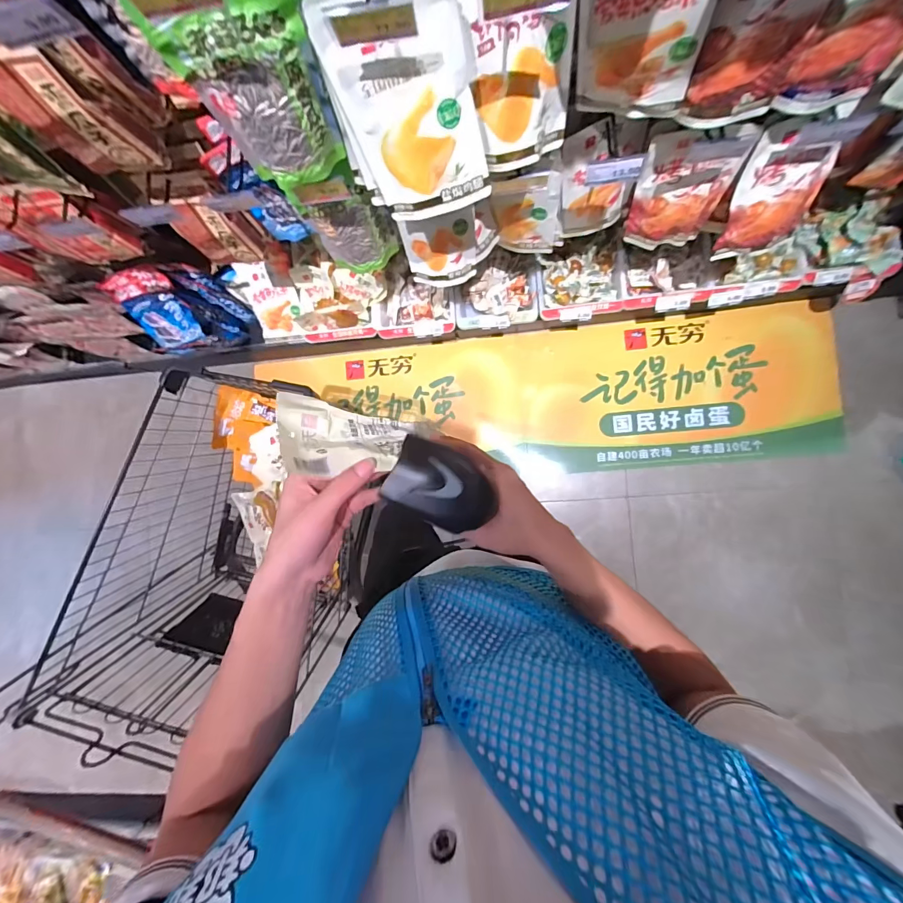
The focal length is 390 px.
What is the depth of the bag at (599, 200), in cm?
80.2
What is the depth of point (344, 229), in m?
0.810
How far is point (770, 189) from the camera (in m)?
0.718
